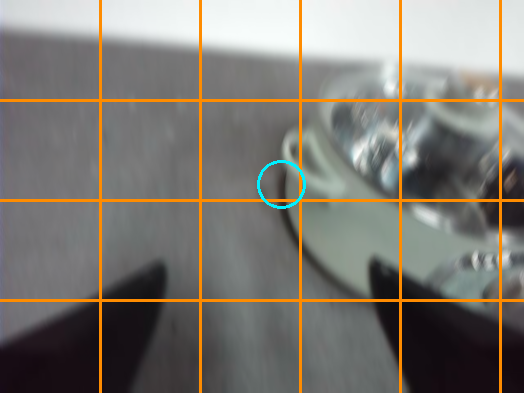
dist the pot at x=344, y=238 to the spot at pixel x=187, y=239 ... 0.156 m
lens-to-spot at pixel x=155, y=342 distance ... 0.300 m
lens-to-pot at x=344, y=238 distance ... 0.314 m
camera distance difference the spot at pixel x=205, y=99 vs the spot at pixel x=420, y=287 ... 0.440 m
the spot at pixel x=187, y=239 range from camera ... 0.373 m
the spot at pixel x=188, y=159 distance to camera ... 0.452 m
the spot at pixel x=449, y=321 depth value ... 0.087 m
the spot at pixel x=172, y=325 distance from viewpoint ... 0.312 m
